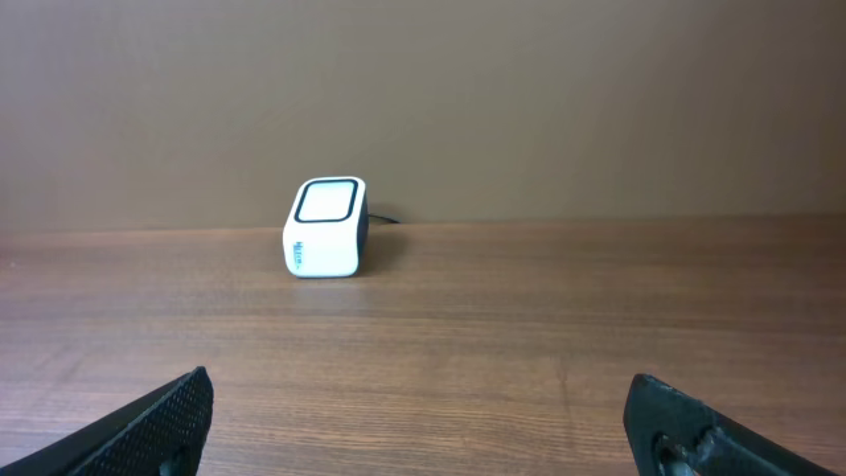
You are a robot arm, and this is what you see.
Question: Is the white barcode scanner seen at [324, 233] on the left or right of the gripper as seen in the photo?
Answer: left

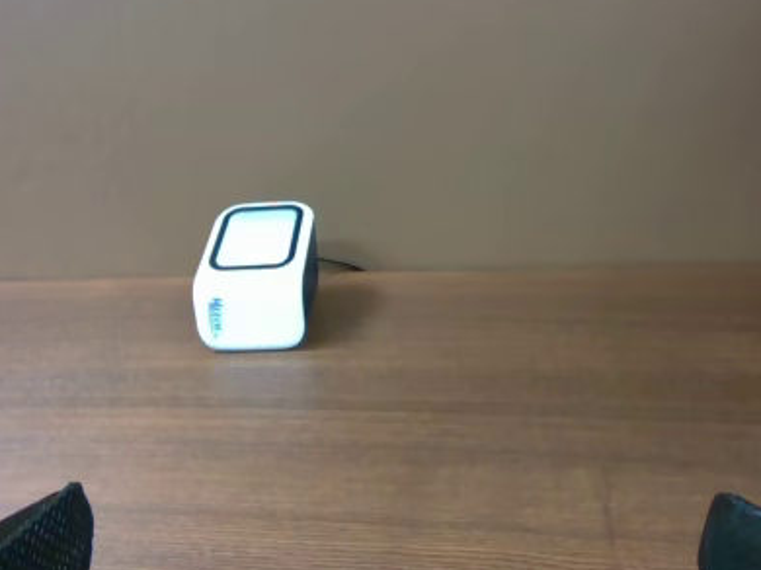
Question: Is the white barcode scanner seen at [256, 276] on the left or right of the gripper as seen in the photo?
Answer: left

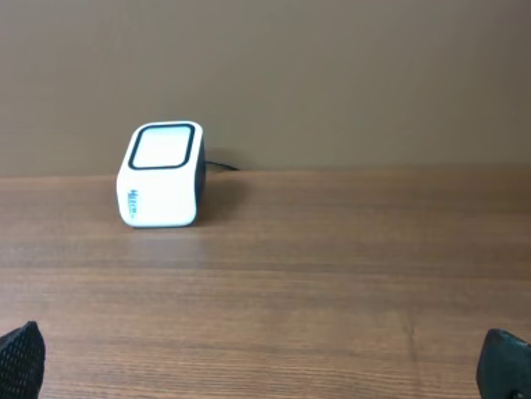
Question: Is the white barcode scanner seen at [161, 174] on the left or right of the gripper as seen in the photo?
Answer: left

